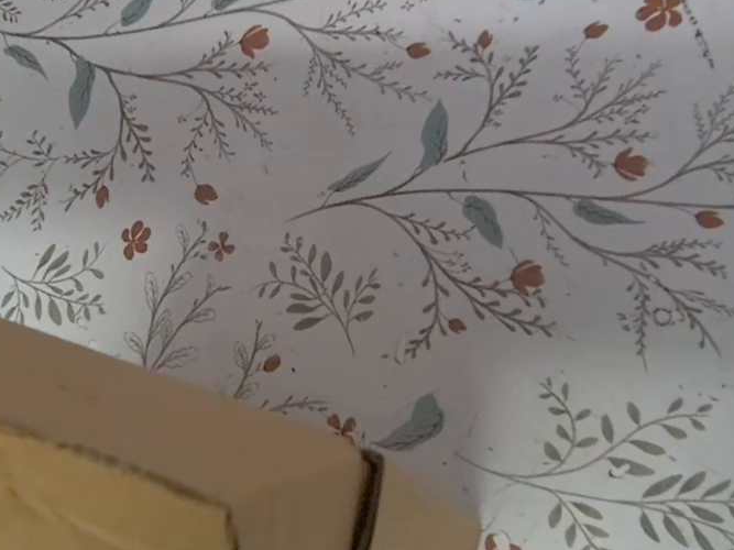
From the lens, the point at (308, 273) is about 12.2 in away.
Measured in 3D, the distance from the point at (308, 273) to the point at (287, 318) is 0.8 in.
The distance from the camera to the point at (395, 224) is 12.0 in.
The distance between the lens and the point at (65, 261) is 13.4 in.
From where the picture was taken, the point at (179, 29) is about 14.2 in away.
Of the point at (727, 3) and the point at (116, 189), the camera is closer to the point at (727, 3).
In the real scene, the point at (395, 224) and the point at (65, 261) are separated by 6.4 in, point to point.
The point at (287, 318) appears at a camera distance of 12.0 in.
